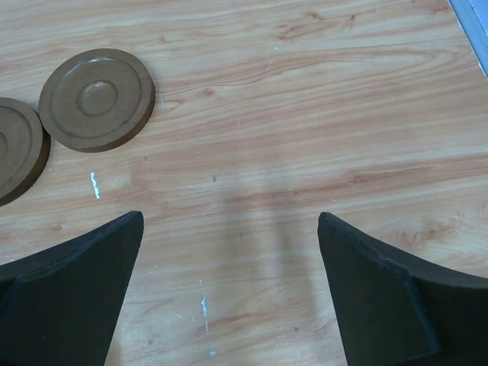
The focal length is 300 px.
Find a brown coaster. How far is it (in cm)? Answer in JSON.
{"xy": [97, 101], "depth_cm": 28.1}
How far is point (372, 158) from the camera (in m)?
0.258
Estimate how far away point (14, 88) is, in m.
0.299
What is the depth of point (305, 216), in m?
0.246
